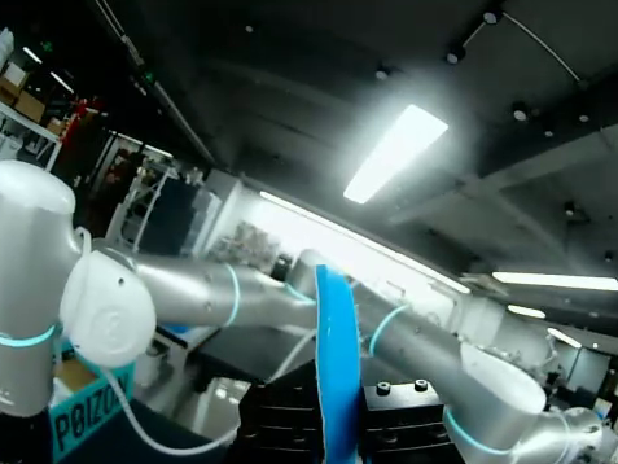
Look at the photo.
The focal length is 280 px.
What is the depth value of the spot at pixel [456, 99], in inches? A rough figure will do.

81 inches.

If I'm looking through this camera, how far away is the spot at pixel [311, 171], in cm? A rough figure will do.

499 centimeters.

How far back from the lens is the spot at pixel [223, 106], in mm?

4192 millimeters.

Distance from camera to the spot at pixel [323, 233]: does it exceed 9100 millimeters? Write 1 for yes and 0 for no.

0

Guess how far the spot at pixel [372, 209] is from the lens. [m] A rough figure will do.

5.21 meters.

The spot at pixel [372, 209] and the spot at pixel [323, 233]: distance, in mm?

1072 millimeters.

